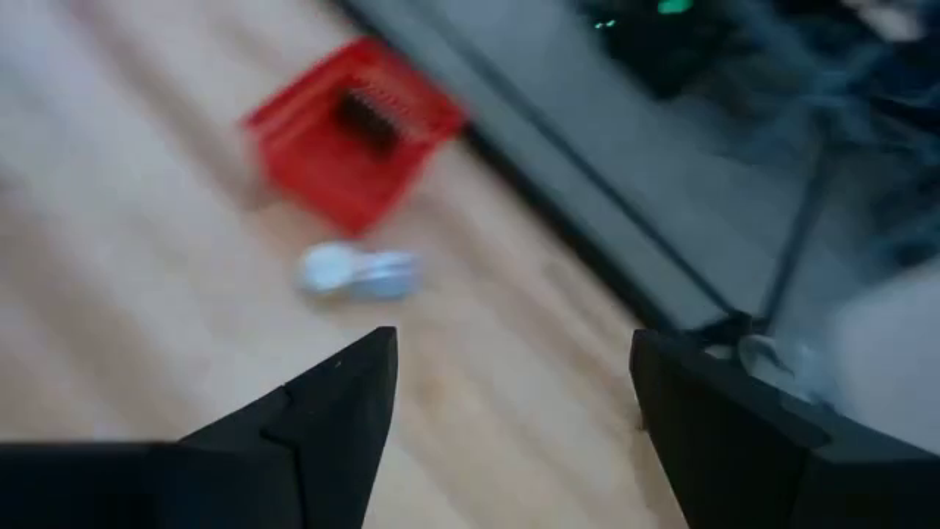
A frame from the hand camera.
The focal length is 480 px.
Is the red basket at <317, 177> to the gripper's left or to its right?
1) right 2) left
2) left
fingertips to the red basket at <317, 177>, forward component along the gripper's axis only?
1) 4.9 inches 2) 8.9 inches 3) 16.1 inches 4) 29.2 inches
2) 8.9 inches
